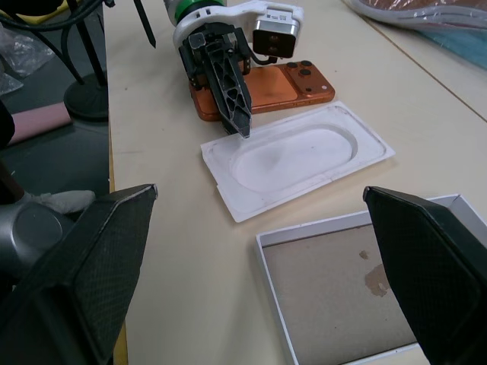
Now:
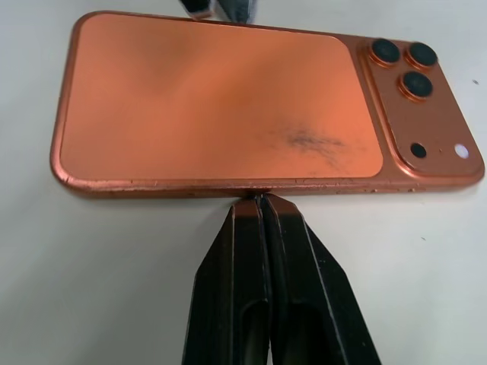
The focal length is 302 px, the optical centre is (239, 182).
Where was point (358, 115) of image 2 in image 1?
[282, 95]
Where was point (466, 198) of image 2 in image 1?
[331, 110]
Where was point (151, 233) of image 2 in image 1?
[232, 141]
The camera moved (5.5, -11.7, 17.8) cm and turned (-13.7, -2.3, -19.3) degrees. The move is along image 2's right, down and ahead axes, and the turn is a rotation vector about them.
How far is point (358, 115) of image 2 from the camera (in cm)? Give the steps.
Same point in image 1: (282, 95)
Lens distortion: small
With the camera's turn undone = (282, 95) rotated by (13.7, 2.3, 19.3) degrees = (341, 34)
Shift in y = 34 - 115 = -81 px
Pixels from centre = 34 - 182 = -148 px
Depth = (focal length * move down - pixels from centre * move ahead) / shift = (302 * (-11.7) - (-148) * 17.8) / (-81) = (-3533.4 - (-2634.4)) / (-81) = -899 / (-81) = 11.1 cm
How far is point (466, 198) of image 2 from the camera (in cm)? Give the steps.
Same point in image 1: (331, 110)
Lens distortion: small
With the camera's turn undone = (331, 110) rotated by (13.7, 2.3, 19.3) degrees = (385, 69)
Shift in y = 69 - 198 = -129 px
Pixels from centre = 69 - 182 = -113 px
Depth = (focal length * move down - pixels from centre * move ahead) / shift = (302 * (-11.7) - (-113) * 17.8) / (-129) = (-3533.4 - (-2011.4)) / (-129) = -1522 / (-129) = 11.8 cm
